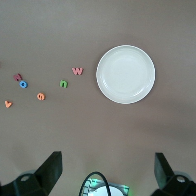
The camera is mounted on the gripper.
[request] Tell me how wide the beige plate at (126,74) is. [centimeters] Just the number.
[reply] 20.1
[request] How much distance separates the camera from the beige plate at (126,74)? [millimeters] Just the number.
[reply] 555
